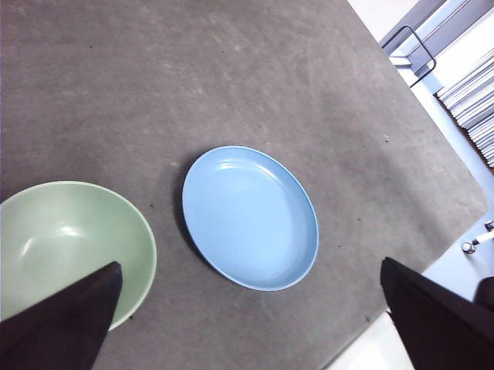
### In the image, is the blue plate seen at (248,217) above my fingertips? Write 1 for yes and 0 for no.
1.

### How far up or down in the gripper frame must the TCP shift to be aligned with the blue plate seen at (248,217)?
It's 133 mm down.

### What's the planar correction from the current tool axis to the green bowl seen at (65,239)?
Move 181 mm to the left and 97 mm down.

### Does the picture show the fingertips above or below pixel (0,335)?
In the picture, the fingertips are above pixel (0,335).

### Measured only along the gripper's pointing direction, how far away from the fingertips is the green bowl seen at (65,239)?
Approximately 195 mm.

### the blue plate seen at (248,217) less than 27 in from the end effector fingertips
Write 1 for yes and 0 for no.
1

